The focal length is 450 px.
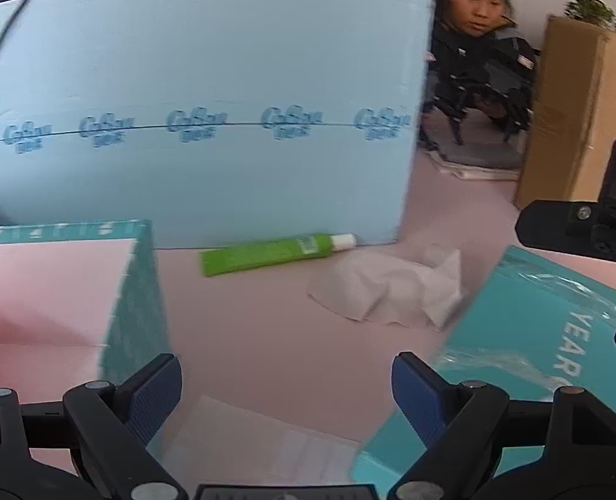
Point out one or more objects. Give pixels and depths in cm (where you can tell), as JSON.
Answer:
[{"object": "cardboard box", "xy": [613, 118], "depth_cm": 41.2}, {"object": "clear plastic packet", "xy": [263, 438]}, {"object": "light blue foam board", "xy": [191, 112], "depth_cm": 37.9}, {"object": "green tube", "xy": [275, 254], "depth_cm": 43.9}, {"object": "open teal box", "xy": [133, 299], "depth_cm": 23.1}, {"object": "crumpled white tissue", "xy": [389, 290], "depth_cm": 40.5}]

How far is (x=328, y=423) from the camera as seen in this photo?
0.292 m

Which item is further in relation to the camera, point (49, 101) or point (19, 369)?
point (49, 101)

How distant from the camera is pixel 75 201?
1.335 ft

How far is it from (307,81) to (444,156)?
0.399 m

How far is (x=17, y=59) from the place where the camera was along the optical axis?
12.74 inches

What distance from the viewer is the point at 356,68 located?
1.236ft

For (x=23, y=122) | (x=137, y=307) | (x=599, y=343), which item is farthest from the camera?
(x=23, y=122)

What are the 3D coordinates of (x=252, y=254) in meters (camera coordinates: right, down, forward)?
(-0.055, 0.005, 0.440)

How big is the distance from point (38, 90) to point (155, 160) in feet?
0.441

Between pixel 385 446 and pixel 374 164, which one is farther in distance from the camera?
pixel 374 164

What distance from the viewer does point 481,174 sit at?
66.5 cm

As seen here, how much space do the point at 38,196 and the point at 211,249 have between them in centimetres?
19.1

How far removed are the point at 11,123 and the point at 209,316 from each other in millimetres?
269

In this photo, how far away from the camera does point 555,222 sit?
0.447ft

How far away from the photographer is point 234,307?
0.387m

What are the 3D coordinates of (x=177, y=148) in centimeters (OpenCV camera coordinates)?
(-11.8, -9.4, 39.4)

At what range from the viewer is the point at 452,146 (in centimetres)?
75.2
